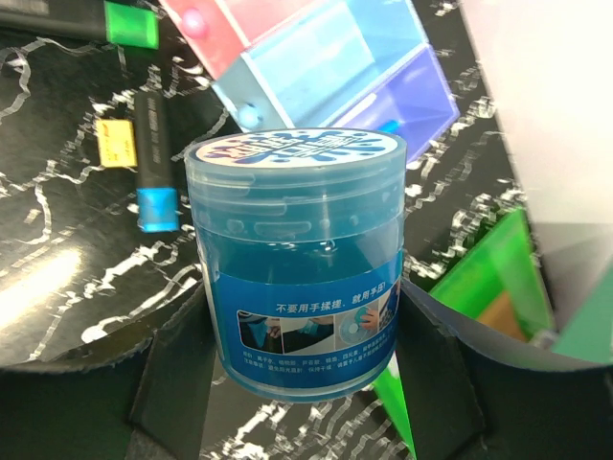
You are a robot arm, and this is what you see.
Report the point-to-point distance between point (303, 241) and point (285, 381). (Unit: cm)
around 4.4 centimeters
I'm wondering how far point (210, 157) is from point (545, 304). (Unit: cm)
around 64.9 centimeters
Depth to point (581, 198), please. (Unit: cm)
around 48.8 centimeters
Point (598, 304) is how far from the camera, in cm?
around 40.6 centimeters
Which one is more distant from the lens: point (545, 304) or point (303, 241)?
point (545, 304)
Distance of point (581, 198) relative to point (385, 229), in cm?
around 51.9 centimeters
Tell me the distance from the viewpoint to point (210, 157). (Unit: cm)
around 9.4 centimeters
